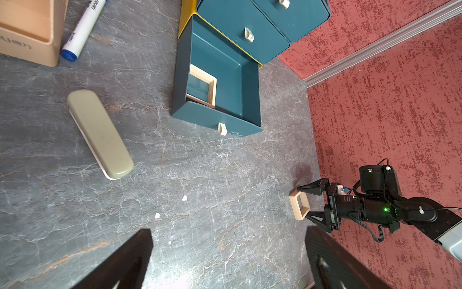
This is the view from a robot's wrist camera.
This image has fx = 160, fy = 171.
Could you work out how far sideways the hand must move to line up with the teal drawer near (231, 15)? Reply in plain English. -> Close to 0.5 cm right.
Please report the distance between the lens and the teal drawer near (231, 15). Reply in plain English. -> About 28.1 cm.
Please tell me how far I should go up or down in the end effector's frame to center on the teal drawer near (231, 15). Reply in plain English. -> Shift 14.6 cm up to line up.
